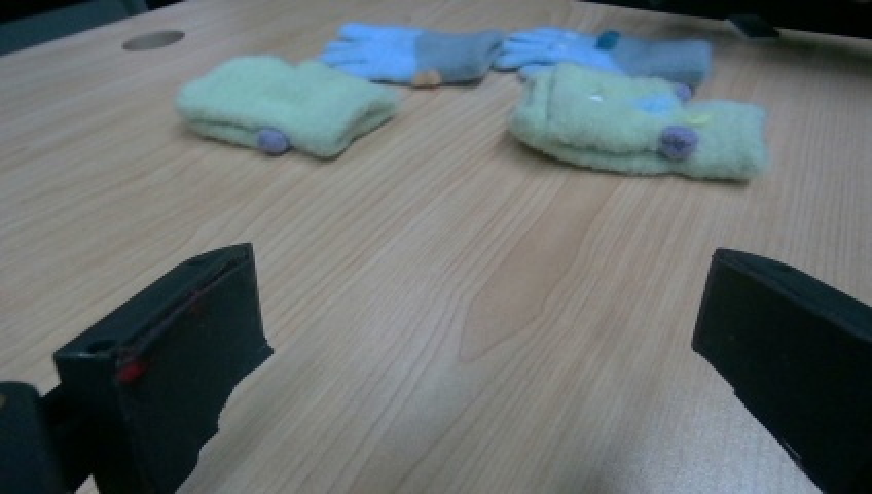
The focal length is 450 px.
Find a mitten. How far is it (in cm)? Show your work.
Position in the image: (268, 106)
Edge pixels: (177, 92), (385, 119)
Size in pixels = √((385 - 177)² + (119 - 92)²) = 210 px
Physical size ≈ 11.5 cm
Distance = focal length · physical size / size in pixels = 450 · 11.5 / 210 = 24.6 cm
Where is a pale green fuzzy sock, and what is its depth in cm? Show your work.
Position in the image: (613, 122)
Edge pixels: (517, 105), (764, 147)
Size in pixels = √((764 - 517)² + (147 - 105)²) = 251 px
Physical size ≈ 11.2 cm
Distance = focal length · physical size / size in pixels = 450 · 11.2 / 251 = 20.1 cm
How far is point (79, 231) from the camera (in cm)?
19.7
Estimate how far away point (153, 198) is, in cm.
21.3
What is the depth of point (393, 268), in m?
0.173
